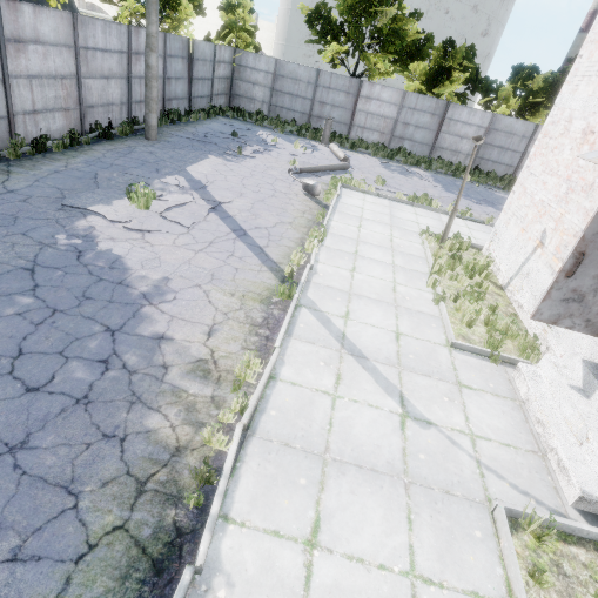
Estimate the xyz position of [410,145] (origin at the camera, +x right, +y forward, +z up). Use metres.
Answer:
(7.70, 24.91, 10.62)

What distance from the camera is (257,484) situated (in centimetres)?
425

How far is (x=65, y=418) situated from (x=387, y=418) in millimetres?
3995

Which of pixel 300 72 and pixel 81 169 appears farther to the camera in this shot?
pixel 300 72

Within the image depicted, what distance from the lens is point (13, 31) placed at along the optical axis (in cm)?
987

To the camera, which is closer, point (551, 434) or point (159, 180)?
point (551, 434)

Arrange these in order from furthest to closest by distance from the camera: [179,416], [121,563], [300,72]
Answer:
[300,72], [179,416], [121,563]

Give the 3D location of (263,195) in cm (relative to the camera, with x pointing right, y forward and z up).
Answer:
(-113, 1205, 339)

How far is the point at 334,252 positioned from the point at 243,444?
19.6 feet

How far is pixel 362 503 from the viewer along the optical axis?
4294mm

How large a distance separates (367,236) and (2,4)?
11260mm

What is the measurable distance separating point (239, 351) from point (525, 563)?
426 cm

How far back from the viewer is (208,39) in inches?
968

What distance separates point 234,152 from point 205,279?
10491 millimetres

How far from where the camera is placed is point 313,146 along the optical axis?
2050 centimetres

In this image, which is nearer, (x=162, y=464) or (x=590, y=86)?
(x=162, y=464)

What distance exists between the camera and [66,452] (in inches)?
163

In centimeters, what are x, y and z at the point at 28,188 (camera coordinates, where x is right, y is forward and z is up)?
(-646, 907, 267)

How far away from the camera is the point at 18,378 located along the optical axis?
476 cm

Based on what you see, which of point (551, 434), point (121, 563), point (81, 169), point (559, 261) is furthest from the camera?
point (81, 169)

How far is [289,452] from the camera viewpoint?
463 cm

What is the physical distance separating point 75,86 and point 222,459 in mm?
13761

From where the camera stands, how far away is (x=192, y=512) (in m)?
3.89
